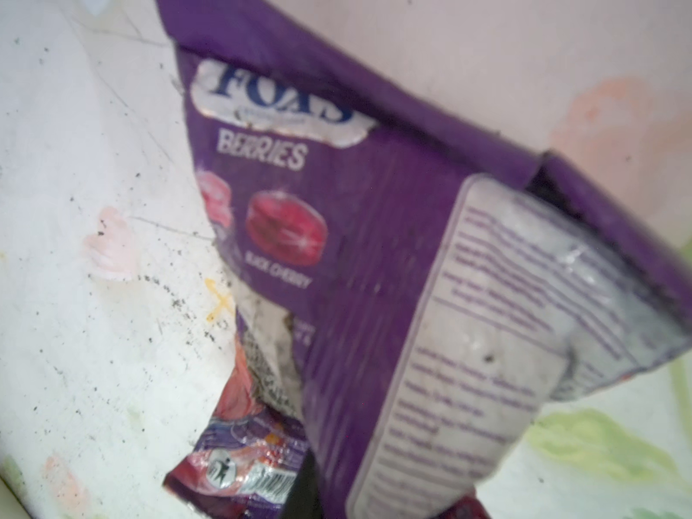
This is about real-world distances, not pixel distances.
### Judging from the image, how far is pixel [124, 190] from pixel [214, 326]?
7.0 centimeters

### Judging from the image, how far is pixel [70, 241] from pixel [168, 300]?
6.4 centimeters

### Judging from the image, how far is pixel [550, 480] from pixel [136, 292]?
18.8 centimeters

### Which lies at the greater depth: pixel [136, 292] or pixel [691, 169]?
pixel [136, 292]

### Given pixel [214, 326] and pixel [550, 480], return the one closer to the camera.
pixel [550, 480]

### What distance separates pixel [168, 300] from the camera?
13.8 centimeters

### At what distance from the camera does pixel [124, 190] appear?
13.5 centimeters

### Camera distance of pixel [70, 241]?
15.2 centimeters

